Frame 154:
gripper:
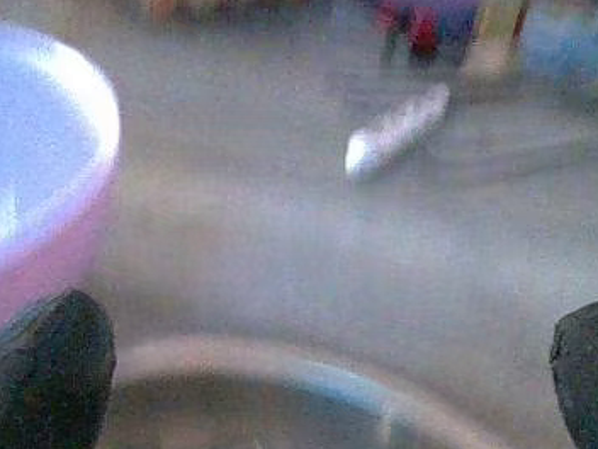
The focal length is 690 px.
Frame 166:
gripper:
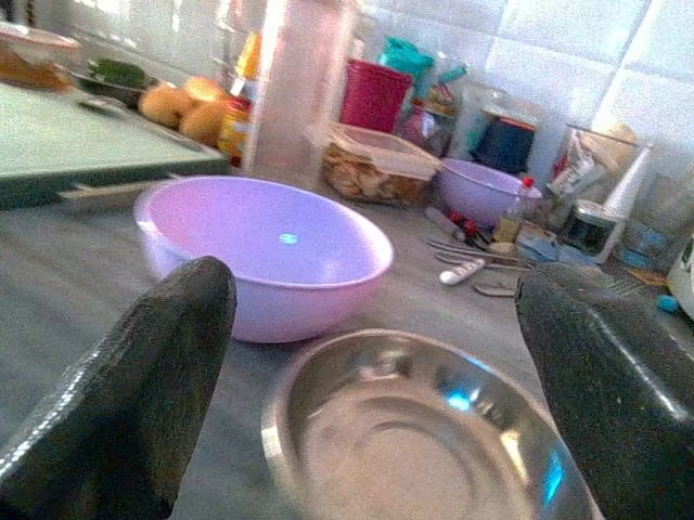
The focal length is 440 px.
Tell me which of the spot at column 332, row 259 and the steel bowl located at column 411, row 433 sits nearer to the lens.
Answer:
the steel bowl located at column 411, row 433
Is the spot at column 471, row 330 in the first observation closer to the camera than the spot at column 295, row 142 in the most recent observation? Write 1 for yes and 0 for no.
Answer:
1
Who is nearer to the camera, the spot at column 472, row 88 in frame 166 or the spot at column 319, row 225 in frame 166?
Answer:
the spot at column 319, row 225 in frame 166
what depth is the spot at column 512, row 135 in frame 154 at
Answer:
30.6cm
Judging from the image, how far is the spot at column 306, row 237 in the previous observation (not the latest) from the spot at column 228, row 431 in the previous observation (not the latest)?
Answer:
9.1cm
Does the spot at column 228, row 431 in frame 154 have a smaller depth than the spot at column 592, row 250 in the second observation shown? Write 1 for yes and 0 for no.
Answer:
1
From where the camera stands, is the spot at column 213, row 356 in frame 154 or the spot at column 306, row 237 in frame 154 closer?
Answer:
the spot at column 213, row 356 in frame 154
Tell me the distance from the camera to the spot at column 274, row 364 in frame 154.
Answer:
15.2cm
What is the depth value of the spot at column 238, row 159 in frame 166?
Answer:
51.2cm
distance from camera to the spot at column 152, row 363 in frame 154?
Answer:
14.6cm
